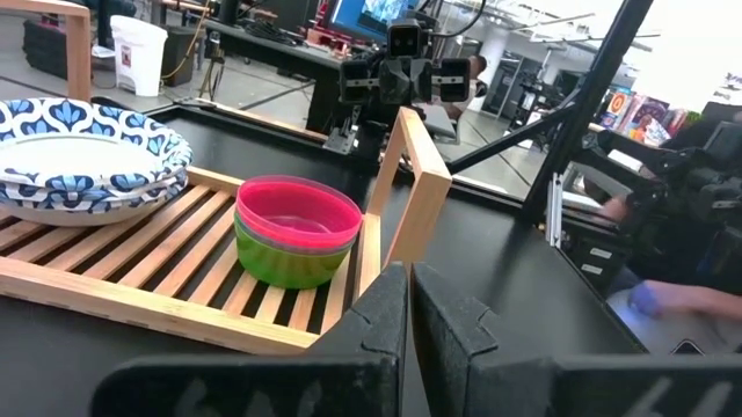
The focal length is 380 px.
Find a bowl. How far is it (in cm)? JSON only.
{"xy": [295, 271], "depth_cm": 32.1}
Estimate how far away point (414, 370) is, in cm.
31.6
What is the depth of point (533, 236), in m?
0.683
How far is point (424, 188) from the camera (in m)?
0.209
